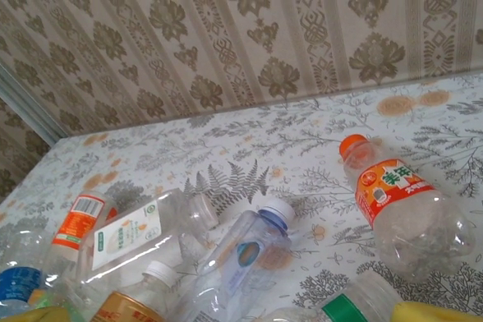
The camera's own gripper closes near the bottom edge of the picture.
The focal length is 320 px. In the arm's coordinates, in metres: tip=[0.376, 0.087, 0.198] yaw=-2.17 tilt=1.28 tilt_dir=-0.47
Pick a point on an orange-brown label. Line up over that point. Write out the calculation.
Orange-brown label: pixel (389, 181)
Where the gripper would land: below the picture
Gap right in the picture ≈ 0.088 m
Gap up in the picture ≈ 0.146 m
Picture right, in the arm's axes = (cos(yaw), sin(yaw)) = (cos(-2.17), sin(-2.17)) = (-0.564, -0.826)
Picture up, in the arm's axes = (-sin(yaw), cos(yaw)) = (0.826, -0.564)
Move = gap right × picture right + gap up × picture up = 0.088 × (-0.564, -0.826) + 0.146 × (0.826, -0.564) = (0.071, -0.155) m
New position = tip + move = (0.376, 0.087) + (0.071, -0.155) = (0.447, -0.068) m
Length of the move = √(0.071² + (-0.155)²) = 0.170 m
Lined up before moving (within 0.02 m)? 0.170 ≥ 0.02, so no
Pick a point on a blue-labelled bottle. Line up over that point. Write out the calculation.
Blue-labelled bottle: pixel (19, 278)
Where the gripper would land: below the picture
Gap right in the picture ≈ -0.331 m
Gap up in the picture ≈ 0.172 m
Picture right, in the arm's axes = (cos(yaw), sin(yaw)) = (cos(-2.17), sin(-2.17)) = (-0.564, -0.826)
Picture up, in the arm's axes = (-sin(yaw), cos(yaw)) = (0.826, -0.564)
Move = gap right × picture right + gap up × picture up = -0.331 × (-0.564, -0.826) + 0.172 × (0.826, -0.564) = (0.329, 0.176) m
New position = tip + move = (0.376, 0.087) + (0.329, 0.176) = (0.705, 0.263) m
Length of the move = √(0.329² + 0.176²) = 0.373 m
Lined up before moving (within 0.02 m)? 0.373 ≥ 0.02, so no
